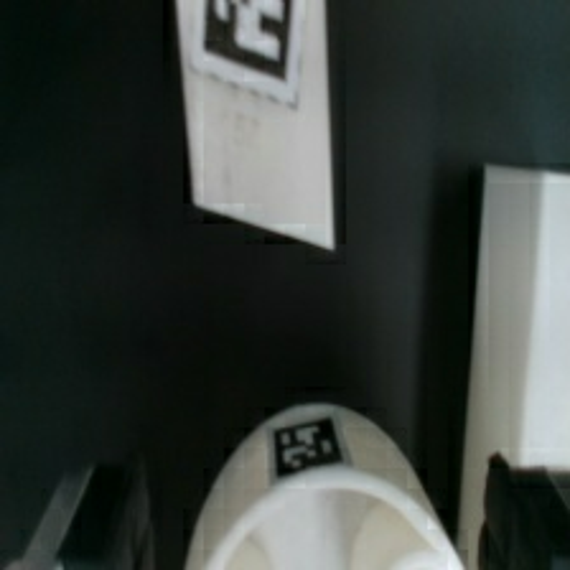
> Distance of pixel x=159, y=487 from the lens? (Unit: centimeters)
approx. 14 cm
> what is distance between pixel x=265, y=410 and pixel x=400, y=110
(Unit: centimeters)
approx. 7 cm
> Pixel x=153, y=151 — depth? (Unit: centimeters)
approx. 13 cm
